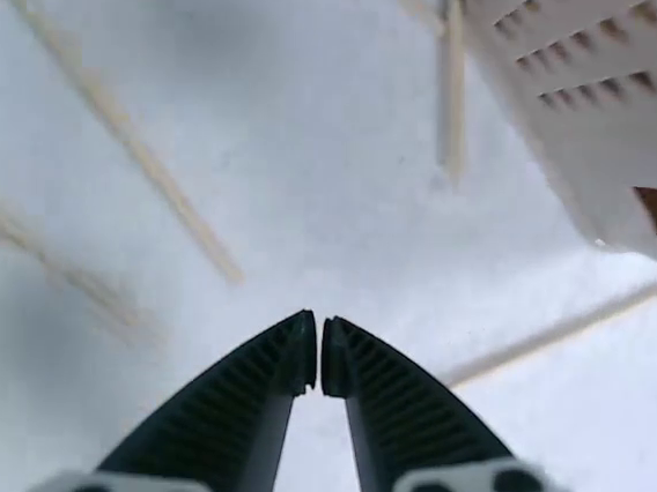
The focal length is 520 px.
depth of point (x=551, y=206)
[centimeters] 23.2 centimeters
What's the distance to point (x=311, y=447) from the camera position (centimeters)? 25.6 centimeters
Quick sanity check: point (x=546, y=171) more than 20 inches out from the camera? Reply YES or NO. NO
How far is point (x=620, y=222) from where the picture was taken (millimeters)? 209 millimeters
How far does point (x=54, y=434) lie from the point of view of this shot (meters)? 0.254 meters
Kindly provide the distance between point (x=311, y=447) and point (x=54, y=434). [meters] 0.122 meters
